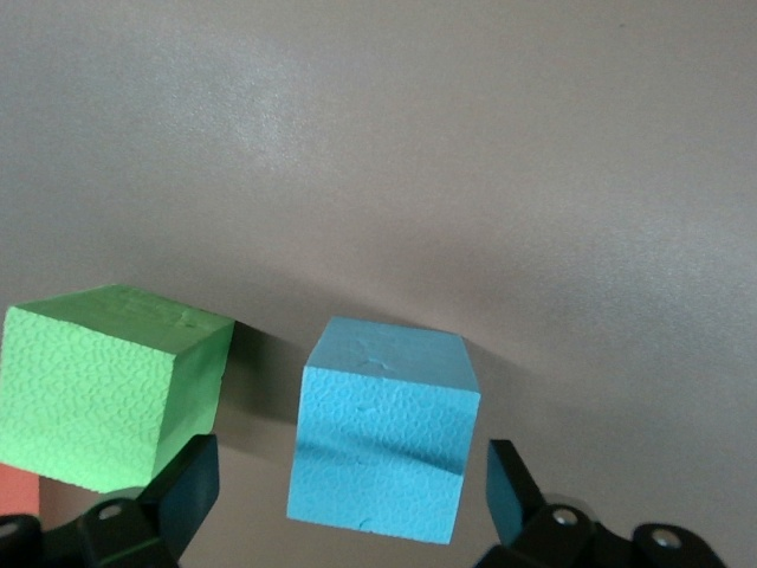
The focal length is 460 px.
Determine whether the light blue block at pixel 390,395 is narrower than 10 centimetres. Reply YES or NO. YES
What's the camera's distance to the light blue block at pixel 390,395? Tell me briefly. 15 centimetres.
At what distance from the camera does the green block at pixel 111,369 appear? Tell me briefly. Looks like 16 centimetres.
